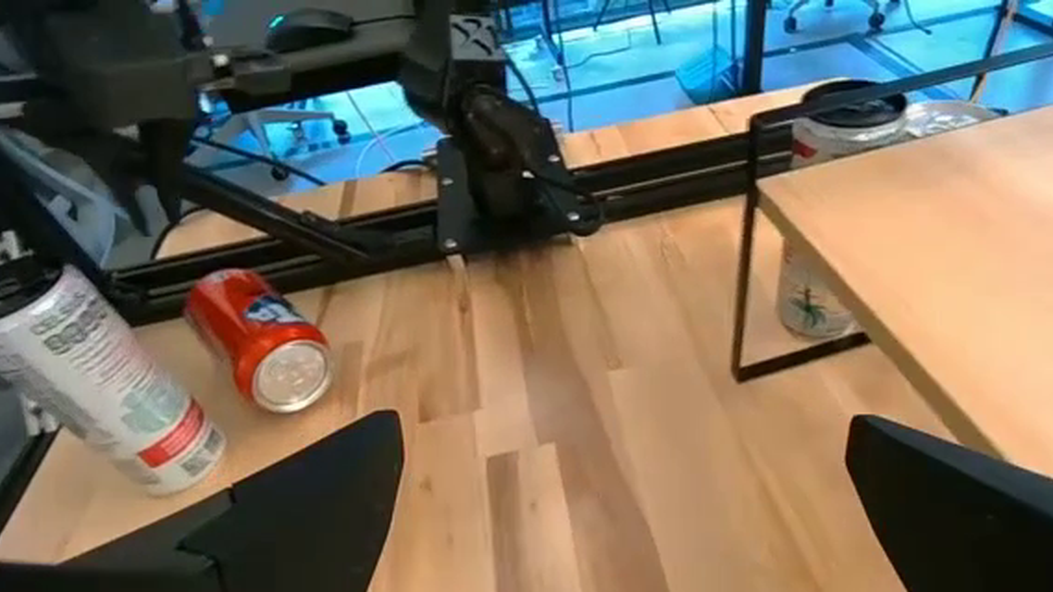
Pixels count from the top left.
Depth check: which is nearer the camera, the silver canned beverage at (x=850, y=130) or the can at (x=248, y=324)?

The silver canned beverage, I think.

